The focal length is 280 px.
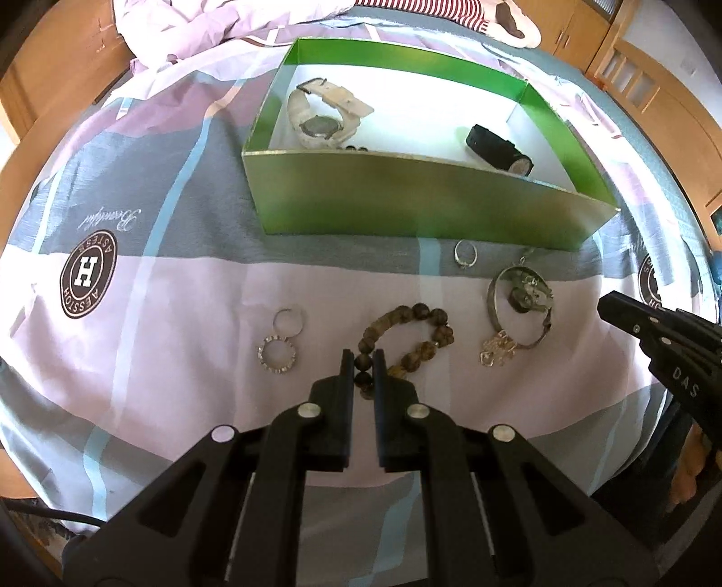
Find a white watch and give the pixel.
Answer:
[323, 115]

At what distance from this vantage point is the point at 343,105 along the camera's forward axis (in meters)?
0.168

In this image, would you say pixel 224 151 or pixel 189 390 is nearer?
pixel 189 390

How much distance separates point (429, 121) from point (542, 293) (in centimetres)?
20.7

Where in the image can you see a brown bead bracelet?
(419,332)

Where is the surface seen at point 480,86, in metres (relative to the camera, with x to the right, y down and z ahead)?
(0.140, -0.237, 0.240)

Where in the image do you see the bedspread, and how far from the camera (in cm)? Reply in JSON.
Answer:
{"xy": [158, 316], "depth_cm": 14.7}

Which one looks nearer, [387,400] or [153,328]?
[387,400]

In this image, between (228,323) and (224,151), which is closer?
(228,323)

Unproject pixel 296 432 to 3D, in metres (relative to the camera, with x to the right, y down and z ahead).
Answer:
(-0.018, 0.039, 0.067)

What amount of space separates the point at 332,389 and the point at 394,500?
0.095 metres

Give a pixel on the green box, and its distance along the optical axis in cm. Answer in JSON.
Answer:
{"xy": [424, 203], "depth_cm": 15.6}

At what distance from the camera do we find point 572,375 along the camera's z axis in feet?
0.533

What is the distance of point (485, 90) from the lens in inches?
9.62

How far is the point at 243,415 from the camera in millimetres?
133

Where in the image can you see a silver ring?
(465, 253)

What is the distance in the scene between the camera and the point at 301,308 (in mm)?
162

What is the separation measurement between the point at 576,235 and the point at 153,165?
397mm

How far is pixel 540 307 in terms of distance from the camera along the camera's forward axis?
0.178 metres

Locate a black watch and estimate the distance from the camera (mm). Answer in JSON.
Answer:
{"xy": [498, 149], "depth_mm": 215}

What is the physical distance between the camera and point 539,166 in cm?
24.4

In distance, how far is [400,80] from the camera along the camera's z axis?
242 mm

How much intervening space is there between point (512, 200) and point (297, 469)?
176mm
